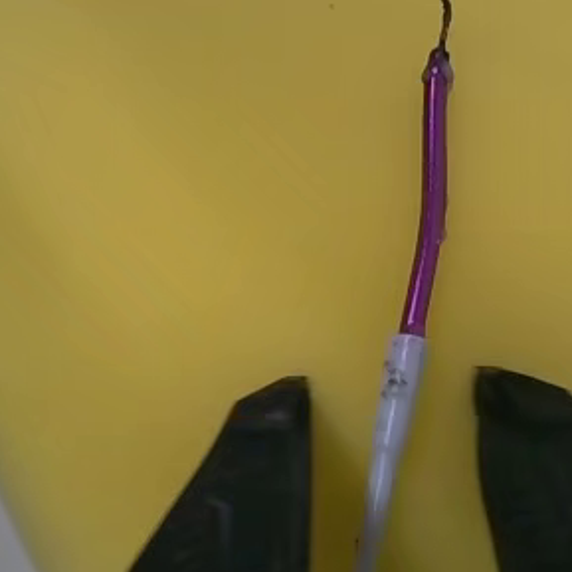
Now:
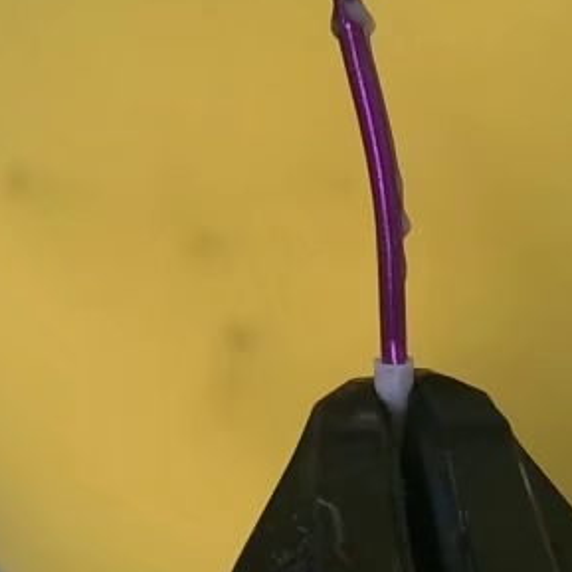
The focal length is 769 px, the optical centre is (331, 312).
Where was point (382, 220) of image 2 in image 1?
moved
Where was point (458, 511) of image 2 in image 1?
on the gripper
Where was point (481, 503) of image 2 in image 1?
on the gripper
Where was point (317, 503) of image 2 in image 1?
on the gripper
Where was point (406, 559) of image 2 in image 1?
on the gripper
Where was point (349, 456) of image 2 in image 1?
on the gripper
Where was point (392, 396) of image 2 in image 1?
on the gripper
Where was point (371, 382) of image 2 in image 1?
on the gripper
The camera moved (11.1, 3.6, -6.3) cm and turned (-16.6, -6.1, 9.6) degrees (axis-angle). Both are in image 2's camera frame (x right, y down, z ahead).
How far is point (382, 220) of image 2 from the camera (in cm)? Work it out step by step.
Match in image 1: it moved, so can't triangulate
Depth ≈ 9.2 cm
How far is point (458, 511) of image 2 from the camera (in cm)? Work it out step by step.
Match in image 1: it moves with the camera, so can't triangulate
Depth ≈ 6.8 cm
